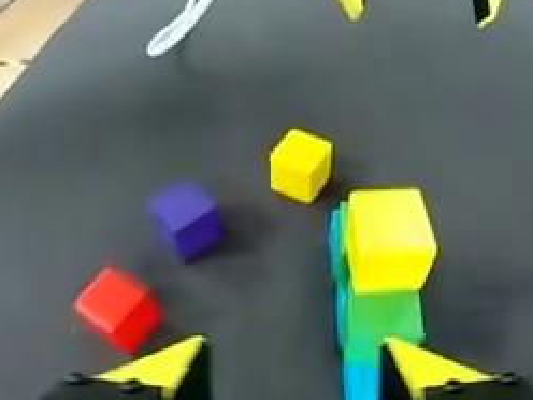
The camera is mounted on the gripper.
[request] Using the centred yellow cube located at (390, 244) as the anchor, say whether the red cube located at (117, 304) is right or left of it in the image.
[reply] left
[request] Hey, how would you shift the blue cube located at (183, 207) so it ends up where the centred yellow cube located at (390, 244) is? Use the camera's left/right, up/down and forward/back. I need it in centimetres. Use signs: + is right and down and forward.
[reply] 10.2, 0.8, -8.6
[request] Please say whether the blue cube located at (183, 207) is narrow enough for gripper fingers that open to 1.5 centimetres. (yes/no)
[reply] No
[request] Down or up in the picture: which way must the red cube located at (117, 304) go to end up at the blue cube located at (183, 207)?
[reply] up
